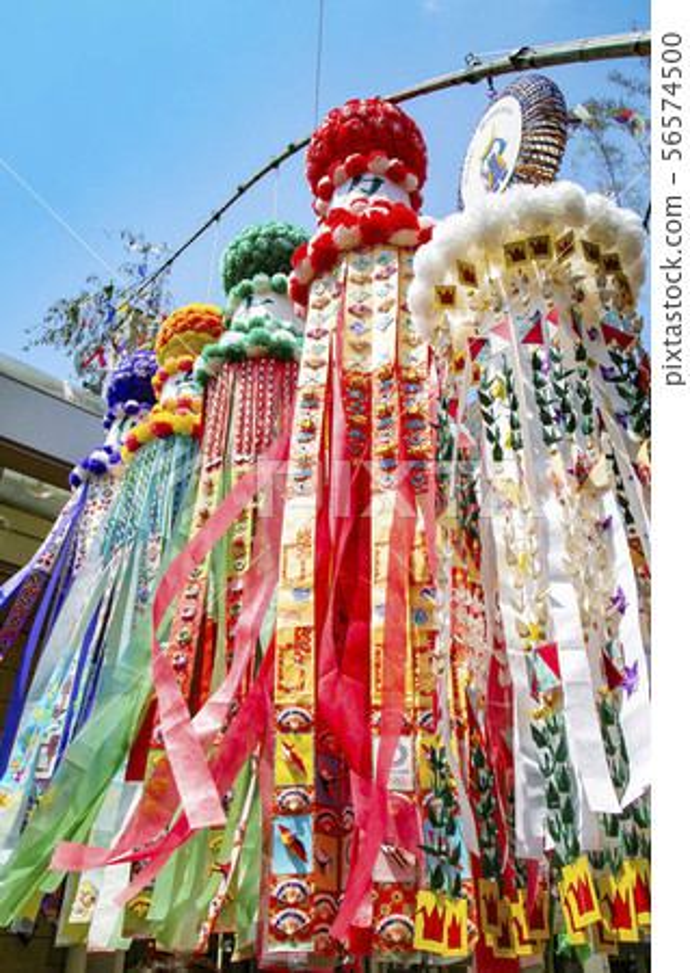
<question>closer one? the point at [604, 550] / the point at [115, 539]</question>
<answer>That would be the point at [604, 550].</answer>
<question>Now determine: the tanabata decoration at [334, 606] or the point at [355, 158], which is farther from the camera?</question>
<answer>It's the point at [355, 158].</answer>
<question>how far the tanabata decoration at [334, 606] from the point at [146, 708]
Answer in feet.</question>
<answer>Around 3.3 feet, point to point.</answer>
<question>If I'm looking through this camera, how far away is the point at [146, 708], in feet?</question>
<answer>I'd estimate 16.1 feet.</answer>
